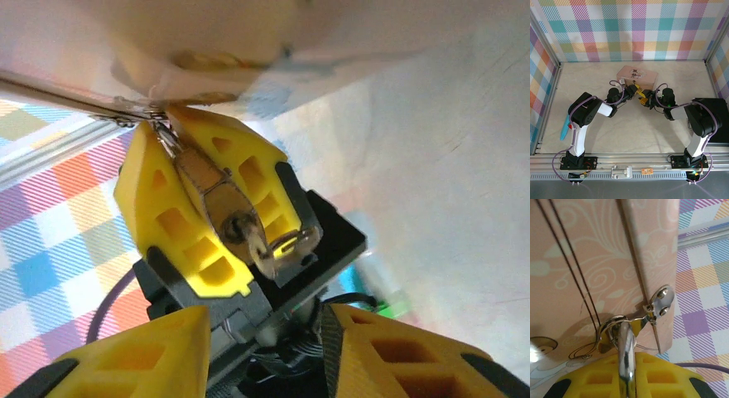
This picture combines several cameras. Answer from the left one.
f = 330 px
The displacement from the fingertips to the padlock at (217, 196) in the end-effector frame is 1.3cm to the left, 3.7cm up and 0.7cm forward.
